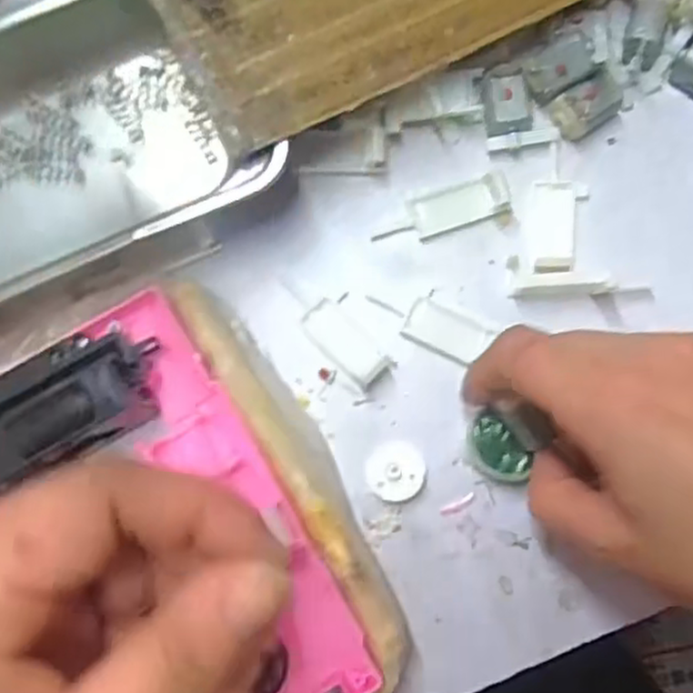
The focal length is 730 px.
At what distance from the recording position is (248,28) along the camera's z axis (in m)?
0.280

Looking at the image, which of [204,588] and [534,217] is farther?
[534,217]

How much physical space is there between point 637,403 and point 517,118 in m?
0.152

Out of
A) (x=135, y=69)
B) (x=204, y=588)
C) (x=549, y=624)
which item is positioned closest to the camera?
(x=204, y=588)

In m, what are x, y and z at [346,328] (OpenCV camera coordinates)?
(0.000, -0.007, 0.309)

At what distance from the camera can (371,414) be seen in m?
0.305

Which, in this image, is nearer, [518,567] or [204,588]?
[204,588]

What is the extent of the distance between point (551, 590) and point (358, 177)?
0.621 feet

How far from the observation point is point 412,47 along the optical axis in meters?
0.289

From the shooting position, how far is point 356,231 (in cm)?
31.7

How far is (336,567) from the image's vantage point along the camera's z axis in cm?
25.6

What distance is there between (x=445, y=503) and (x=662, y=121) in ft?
0.628

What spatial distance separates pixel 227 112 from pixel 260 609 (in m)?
0.189

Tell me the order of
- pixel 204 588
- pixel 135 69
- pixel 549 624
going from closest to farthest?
pixel 204 588 → pixel 549 624 → pixel 135 69

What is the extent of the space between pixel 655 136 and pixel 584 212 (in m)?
0.047

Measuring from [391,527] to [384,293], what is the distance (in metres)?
0.097

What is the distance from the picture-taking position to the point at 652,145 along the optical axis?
320 mm

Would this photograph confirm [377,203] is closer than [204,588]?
No

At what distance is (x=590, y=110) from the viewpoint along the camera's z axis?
1.009 feet

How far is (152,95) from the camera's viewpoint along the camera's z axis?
1.047 feet

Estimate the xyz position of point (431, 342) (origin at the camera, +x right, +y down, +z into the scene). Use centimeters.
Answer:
(3.6, -0.2, 30.7)

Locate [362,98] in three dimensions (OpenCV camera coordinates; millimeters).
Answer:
(6, -95, 282)

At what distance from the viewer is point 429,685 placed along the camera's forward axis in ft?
0.944
